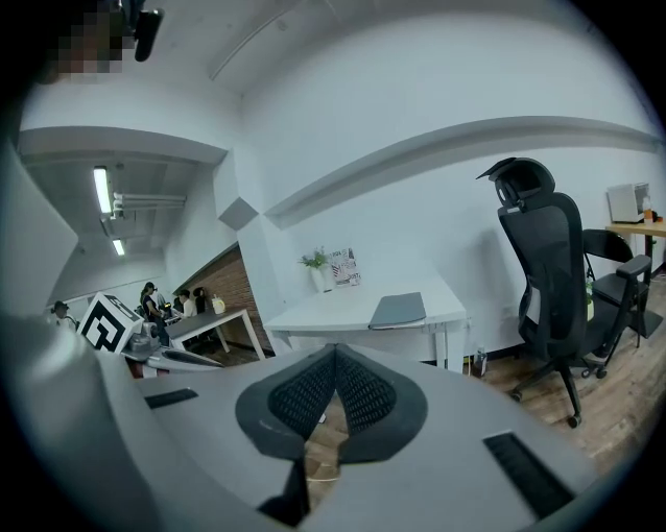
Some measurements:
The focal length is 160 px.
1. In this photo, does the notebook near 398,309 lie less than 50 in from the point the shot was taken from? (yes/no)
Yes.
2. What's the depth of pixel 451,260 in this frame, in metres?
0.791 m.
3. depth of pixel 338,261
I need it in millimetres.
1066 mm.
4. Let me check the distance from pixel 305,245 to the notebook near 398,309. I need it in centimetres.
92.1 cm.
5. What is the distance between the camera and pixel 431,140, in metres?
0.666 m.
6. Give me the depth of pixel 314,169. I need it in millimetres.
917 mm.
